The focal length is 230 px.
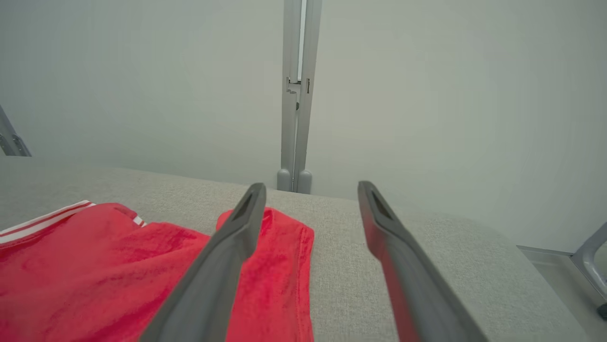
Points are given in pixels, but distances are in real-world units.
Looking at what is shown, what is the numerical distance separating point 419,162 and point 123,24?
84.5 centimetres

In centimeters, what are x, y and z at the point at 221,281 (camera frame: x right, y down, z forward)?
(-2.3, 3.2, 6.7)

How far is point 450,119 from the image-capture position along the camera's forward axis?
57.9cm

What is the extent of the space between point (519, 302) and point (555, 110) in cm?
52.5

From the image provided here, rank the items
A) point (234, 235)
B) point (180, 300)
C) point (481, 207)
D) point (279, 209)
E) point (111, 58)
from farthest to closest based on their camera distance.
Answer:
1. point (481, 207)
2. point (111, 58)
3. point (279, 209)
4. point (234, 235)
5. point (180, 300)

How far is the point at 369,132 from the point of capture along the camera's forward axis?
62.6 cm

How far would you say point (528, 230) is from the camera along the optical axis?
716mm

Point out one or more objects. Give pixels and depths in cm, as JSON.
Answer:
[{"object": "garment", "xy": [142, 276], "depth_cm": 21.4}]

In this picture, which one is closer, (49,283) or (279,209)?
(49,283)

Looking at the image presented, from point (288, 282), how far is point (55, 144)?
1.024 m

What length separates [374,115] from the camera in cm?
60.1

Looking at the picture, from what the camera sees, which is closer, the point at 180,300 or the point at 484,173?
the point at 180,300

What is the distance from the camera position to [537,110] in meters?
0.537

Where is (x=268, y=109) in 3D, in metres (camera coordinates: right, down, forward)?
(-0.092, -0.161, 0.619)

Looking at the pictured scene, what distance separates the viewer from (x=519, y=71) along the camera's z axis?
503mm

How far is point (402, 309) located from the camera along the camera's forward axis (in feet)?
0.204

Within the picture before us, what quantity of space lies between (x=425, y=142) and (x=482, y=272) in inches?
15.38

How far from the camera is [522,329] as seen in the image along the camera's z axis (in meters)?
0.239
